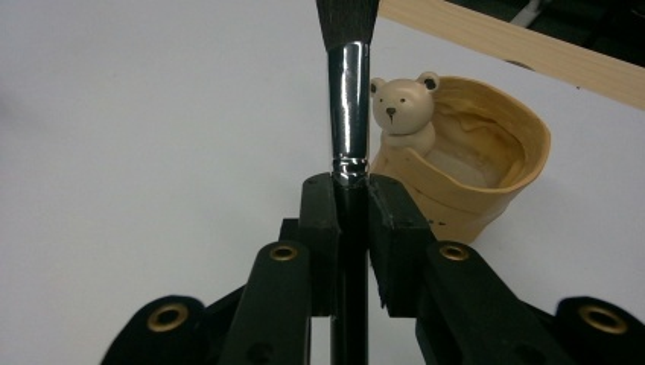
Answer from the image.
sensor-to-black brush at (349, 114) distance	8.8cm
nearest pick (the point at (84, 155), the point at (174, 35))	the point at (84, 155)
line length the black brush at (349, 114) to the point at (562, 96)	26.2cm
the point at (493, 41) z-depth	34.7cm
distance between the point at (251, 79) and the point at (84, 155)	15.3cm
